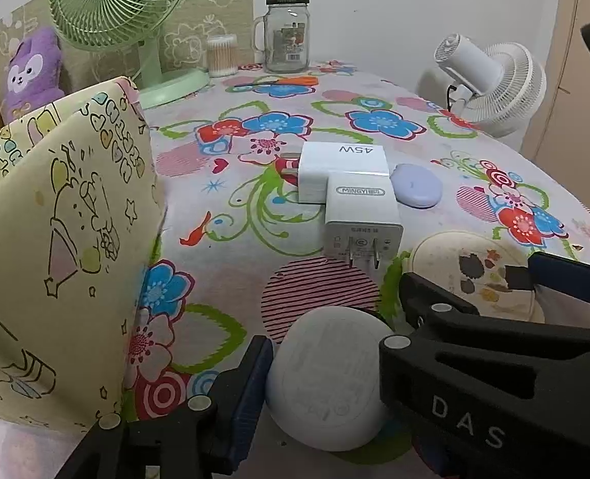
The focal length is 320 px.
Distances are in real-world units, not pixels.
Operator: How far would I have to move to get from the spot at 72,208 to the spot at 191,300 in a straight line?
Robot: roughly 7.6 cm
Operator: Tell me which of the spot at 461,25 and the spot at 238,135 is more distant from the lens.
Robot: the spot at 461,25
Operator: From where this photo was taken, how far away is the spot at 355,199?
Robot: roughly 16.2 cm
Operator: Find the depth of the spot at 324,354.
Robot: roughly 10.0 cm
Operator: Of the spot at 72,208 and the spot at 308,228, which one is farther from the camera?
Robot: the spot at 308,228
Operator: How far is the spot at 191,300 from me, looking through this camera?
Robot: roughly 14.9 cm
